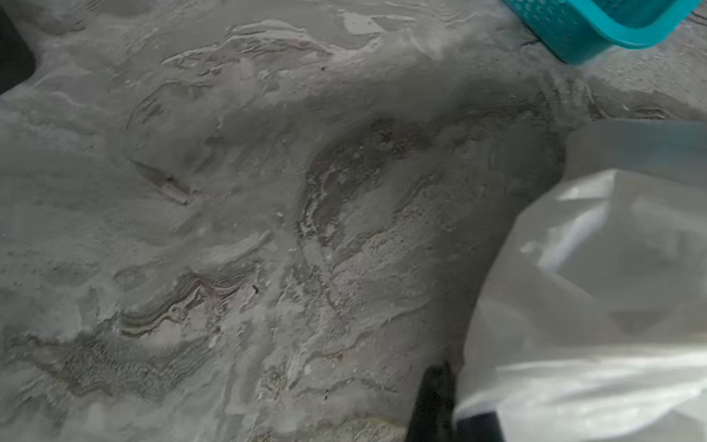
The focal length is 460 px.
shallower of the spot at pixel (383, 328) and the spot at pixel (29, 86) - the spot at pixel (383, 328)
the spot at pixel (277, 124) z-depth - 37.1cm
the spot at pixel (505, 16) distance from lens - 37.8cm
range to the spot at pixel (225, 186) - 36.4cm
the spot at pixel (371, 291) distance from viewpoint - 34.2cm
